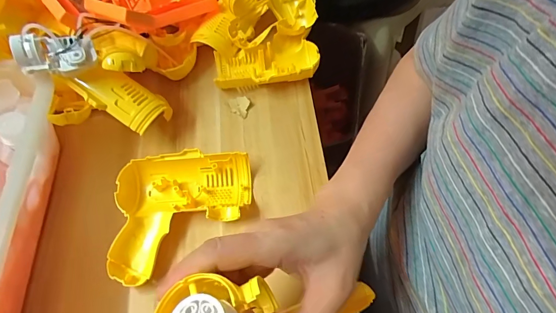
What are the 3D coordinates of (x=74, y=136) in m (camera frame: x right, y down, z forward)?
(-0.237, -0.024, 0.411)

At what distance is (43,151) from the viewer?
1.157 feet

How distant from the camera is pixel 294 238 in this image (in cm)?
22.9

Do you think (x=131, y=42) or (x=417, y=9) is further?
(x=417, y=9)

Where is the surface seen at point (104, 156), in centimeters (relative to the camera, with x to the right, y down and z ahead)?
(-21.3, 0.0, 43.4)

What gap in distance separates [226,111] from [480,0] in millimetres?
283

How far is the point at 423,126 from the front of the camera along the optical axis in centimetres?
32.8

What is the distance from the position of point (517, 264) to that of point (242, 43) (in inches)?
14.22

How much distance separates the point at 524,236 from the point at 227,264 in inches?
6.69

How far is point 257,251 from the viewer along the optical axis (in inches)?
8.59

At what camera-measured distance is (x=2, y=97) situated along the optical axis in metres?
0.368

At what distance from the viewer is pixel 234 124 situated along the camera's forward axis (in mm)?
418

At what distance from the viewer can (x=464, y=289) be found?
0.230m

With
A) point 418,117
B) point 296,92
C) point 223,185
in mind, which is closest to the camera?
point 418,117

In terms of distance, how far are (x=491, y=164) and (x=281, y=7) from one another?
14.19 inches

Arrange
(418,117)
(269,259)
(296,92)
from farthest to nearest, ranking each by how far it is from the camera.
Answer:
(296,92)
(418,117)
(269,259)

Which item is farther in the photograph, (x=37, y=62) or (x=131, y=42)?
(x=131, y=42)

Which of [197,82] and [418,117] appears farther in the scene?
[197,82]

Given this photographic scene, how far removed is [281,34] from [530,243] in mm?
367

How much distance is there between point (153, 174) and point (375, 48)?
0.808 m

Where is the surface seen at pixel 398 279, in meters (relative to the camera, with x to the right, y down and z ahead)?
(0.111, 0.113, 0.325)

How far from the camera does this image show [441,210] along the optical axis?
254 millimetres

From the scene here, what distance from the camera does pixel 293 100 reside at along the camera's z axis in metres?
0.433
